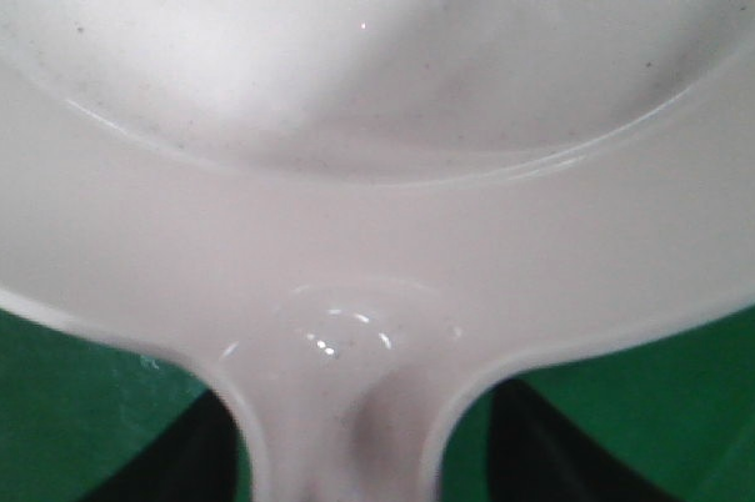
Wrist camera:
<question>How far off are the gripper fingertips from the handle seen at (341, 498), in cm?</question>
<answer>It's 3 cm.</answer>
